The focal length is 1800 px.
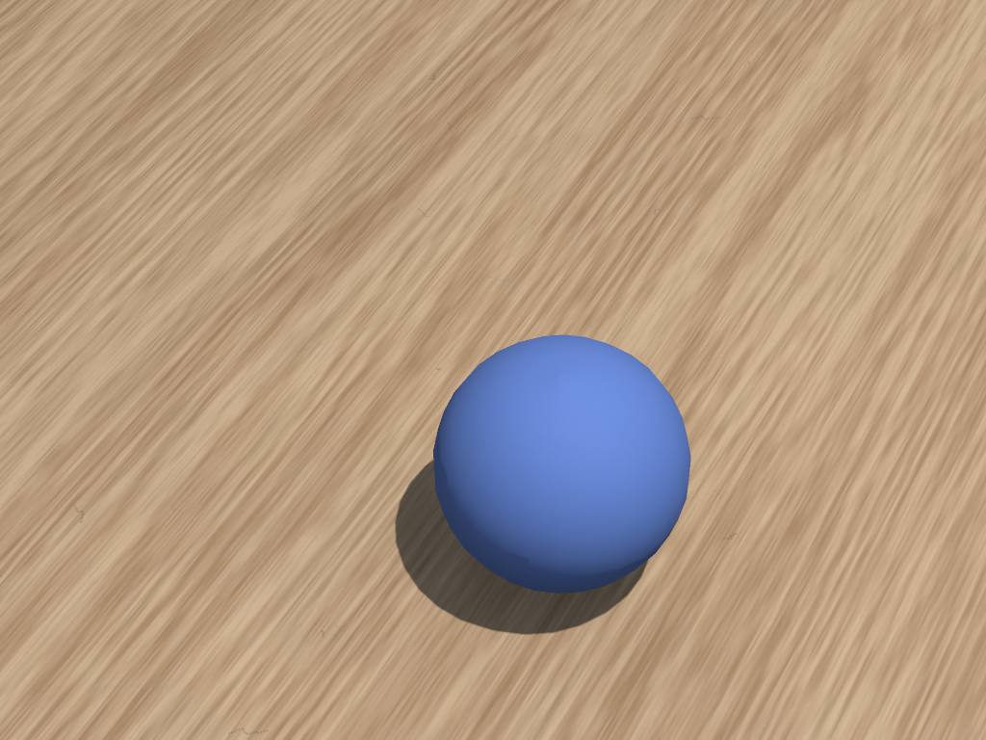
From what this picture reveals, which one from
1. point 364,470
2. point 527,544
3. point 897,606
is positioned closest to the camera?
point 527,544

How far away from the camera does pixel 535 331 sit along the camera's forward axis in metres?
0.383

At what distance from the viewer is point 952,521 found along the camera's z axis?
13.74 inches

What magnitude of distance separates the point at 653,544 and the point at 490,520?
3.0 centimetres

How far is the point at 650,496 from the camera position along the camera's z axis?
1.022 feet

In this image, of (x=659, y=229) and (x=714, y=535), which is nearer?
(x=714, y=535)

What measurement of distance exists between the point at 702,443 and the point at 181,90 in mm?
162

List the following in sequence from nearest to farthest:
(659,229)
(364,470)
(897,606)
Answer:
(897,606), (364,470), (659,229)

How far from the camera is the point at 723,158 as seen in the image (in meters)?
0.418

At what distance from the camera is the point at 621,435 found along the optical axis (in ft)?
1.012

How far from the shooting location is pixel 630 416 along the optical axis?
1.019ft

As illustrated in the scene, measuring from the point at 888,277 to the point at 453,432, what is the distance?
124 millimetres

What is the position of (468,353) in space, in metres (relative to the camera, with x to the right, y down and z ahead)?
(-0.005, -0.004, 0.379)

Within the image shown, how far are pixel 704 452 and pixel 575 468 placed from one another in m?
0.062

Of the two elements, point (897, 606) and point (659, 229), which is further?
point (659, 229)

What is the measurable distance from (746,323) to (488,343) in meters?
0.055

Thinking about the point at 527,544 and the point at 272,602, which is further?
the point at 272,602

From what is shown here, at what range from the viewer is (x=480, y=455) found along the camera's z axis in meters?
0.311

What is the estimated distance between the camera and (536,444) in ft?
1.006

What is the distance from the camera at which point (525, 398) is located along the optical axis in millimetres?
310

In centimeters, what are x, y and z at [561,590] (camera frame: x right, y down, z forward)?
(1.2, 3.9, 32.2)

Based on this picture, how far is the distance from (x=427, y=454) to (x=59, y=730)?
0.090 meters

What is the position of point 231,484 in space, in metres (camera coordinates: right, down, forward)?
(-0.052, 0.023, 0.356)
